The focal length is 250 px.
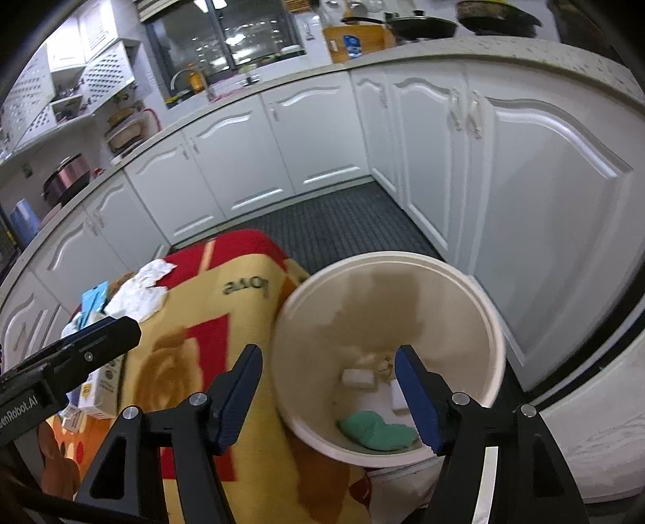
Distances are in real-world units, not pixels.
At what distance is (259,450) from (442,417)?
5.63 inches

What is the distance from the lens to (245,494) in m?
0.121

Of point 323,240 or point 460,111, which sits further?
point 323,240

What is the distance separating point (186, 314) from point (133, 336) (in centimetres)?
14.7

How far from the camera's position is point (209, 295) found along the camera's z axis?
0.260m

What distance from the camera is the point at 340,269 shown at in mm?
339

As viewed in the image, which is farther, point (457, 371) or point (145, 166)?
point (145, 166)

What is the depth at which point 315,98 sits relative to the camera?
100.1cm

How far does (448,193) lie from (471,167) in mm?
160

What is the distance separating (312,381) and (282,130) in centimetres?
123.1

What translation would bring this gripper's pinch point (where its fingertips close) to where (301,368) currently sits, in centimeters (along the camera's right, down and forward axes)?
(-3.3, 7.3, 19.0)

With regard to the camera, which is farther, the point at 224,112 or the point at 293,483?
the point at 224,112

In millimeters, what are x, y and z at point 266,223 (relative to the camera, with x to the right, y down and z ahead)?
(-337, -365, 1374)

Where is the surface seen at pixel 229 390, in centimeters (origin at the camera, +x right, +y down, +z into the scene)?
(-3.4, 3.8, 8.0)

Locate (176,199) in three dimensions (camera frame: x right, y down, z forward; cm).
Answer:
(-89.1, -52.2, 123.8)

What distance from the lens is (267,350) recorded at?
0.759ft

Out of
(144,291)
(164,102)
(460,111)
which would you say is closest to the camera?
(144,291)

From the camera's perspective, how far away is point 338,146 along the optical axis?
1.220m

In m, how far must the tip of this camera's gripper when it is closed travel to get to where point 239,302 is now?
0.146

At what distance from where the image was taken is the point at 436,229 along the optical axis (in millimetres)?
799

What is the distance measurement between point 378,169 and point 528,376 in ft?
3.828

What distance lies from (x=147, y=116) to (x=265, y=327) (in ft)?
6.628

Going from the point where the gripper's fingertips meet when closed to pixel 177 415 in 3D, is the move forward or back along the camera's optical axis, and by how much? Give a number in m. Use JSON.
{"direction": "back", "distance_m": 0.066}

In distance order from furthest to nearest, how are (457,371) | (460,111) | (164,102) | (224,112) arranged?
(164,102)
(224,112)
(460,111)
(457,371)

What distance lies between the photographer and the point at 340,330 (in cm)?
39.4

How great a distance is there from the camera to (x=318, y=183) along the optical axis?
1.367 metres

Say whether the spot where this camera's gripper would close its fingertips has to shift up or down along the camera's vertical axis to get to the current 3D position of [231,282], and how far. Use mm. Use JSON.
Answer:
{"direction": "up", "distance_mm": 41}
